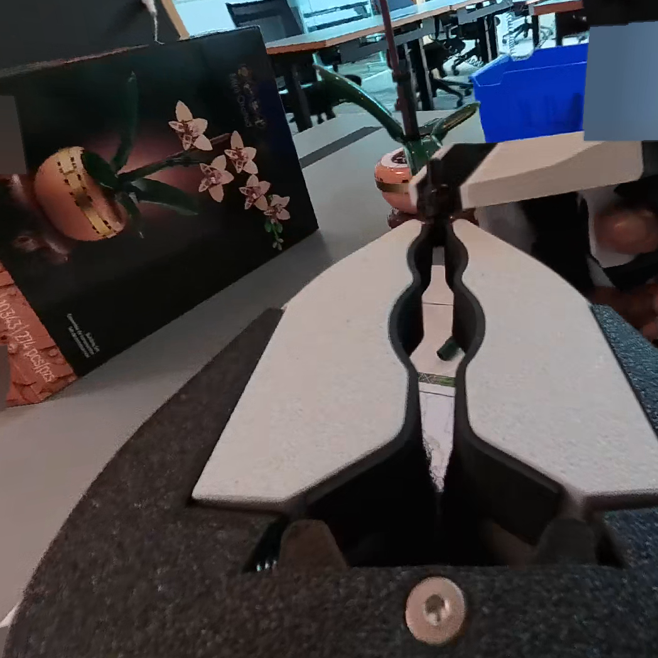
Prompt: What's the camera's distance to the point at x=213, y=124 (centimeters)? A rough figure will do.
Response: 41

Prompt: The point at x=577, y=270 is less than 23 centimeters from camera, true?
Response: Yes

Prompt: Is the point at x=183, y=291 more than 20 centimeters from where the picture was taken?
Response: Yes

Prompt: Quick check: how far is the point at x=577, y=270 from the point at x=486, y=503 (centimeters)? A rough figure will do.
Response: 13

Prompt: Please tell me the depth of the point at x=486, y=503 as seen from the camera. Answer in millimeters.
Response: 74

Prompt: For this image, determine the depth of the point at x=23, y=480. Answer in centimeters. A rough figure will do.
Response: 32

